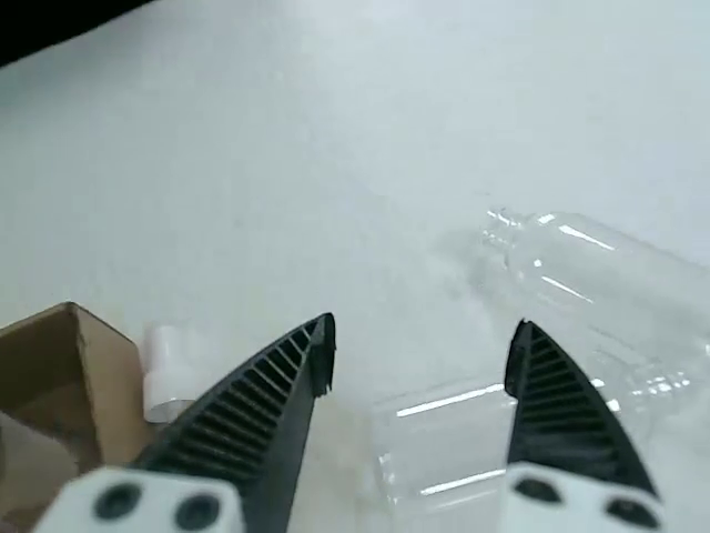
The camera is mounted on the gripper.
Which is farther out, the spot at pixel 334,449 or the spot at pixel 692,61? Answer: The spot at pixel 692,61
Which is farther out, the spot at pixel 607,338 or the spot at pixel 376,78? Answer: The spot at pixel 376,78
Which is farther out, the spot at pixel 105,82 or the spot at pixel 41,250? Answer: The spot at pixel 105,82
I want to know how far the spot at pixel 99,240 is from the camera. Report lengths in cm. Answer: About 27.2 cm
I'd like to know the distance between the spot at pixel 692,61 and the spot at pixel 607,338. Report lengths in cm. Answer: About 19.0 cm
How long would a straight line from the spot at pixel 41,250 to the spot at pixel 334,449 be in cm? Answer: About 19.5 cm
